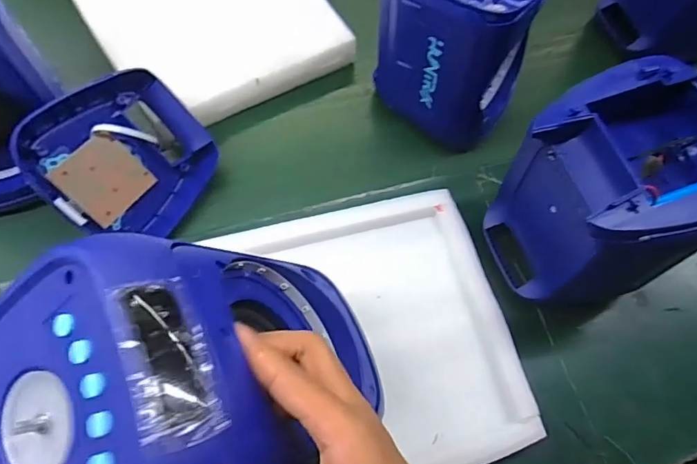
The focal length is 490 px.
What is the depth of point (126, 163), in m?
0.525
